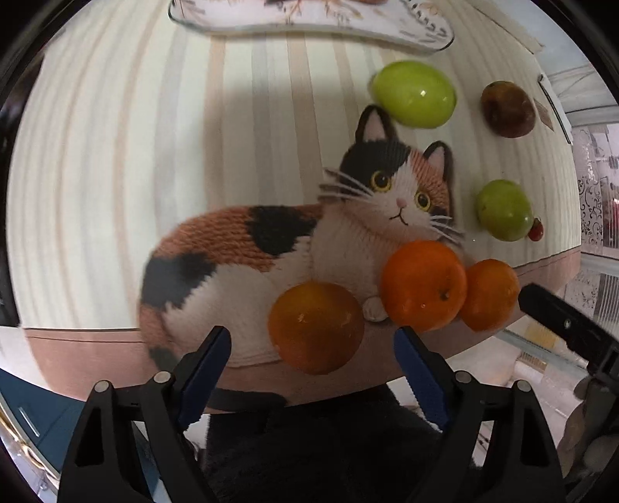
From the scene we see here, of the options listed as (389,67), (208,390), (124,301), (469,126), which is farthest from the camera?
(469,126)

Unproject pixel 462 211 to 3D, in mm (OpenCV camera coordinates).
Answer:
(133, -45, 174)

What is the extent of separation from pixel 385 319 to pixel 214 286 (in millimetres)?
127

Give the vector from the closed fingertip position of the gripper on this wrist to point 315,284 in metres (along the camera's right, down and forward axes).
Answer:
(0.003, -0.022, 0.002)

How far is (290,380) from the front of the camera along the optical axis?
167 mm

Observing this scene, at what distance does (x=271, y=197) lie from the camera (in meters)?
0.146

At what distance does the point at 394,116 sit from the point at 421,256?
10.3 centimetres

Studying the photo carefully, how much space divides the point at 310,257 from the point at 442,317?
0.313ft

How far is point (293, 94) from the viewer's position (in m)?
0.138

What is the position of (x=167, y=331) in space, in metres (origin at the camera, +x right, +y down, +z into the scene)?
(-0.105, 0.050, 0.145)

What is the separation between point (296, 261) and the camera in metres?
0.155

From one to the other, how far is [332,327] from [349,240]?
0.064m

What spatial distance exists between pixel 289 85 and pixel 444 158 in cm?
13.8

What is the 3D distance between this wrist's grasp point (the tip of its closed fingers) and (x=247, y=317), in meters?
0.049

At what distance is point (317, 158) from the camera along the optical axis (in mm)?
148

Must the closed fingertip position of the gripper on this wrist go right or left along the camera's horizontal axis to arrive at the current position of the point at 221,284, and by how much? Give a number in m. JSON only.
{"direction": "left", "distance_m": 0.058}

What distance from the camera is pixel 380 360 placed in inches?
7.01

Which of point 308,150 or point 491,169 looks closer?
point 308,150

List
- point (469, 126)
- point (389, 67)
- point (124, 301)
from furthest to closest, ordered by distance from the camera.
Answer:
point (469, 126)
point (124, 301)
point (389, 67)

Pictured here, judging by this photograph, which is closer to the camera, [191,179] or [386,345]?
[191,179]

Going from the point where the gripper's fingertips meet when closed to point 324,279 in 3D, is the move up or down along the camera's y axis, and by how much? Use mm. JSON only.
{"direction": "up", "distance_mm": 23}

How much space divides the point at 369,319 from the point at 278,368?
0.078 m

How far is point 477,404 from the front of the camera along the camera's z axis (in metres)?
0.053

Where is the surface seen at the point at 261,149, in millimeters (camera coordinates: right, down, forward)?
(-32, -74, 141)

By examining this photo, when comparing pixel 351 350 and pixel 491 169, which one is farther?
pixel 491 169

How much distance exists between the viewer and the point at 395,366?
0.598ft

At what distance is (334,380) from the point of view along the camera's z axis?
0.173 m
